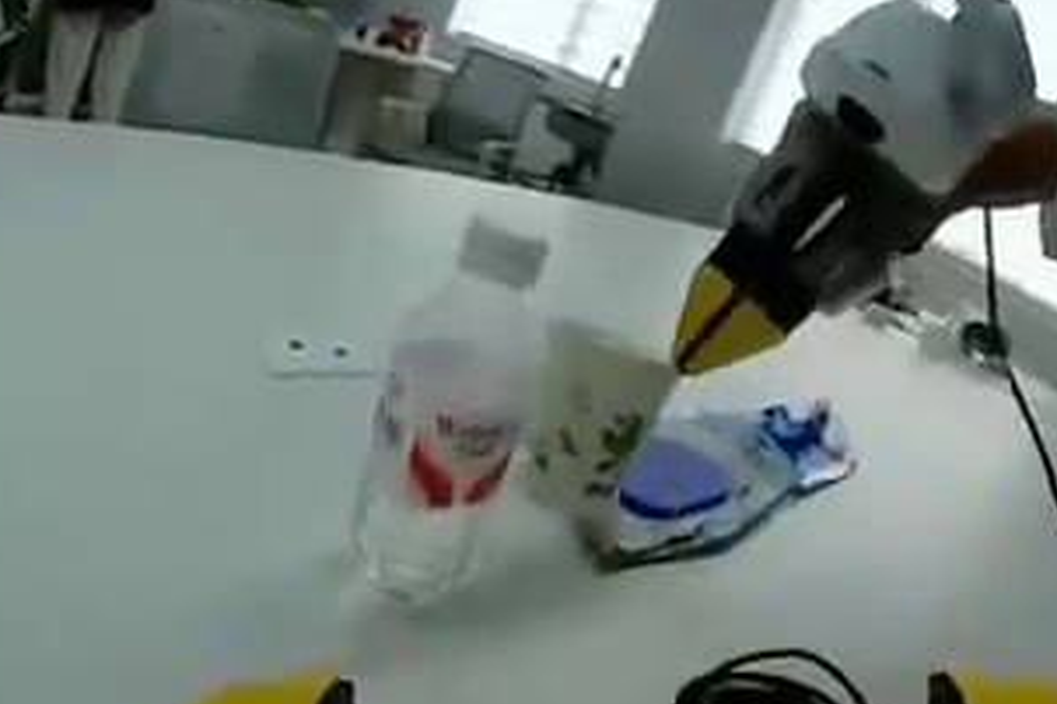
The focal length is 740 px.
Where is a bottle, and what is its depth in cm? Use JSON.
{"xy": [467, 348], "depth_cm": 26.9}
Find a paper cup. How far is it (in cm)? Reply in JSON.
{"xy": [607, 387], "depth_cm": 32.0}
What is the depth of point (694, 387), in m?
0.712
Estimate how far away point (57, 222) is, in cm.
46.8
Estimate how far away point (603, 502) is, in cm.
34.7
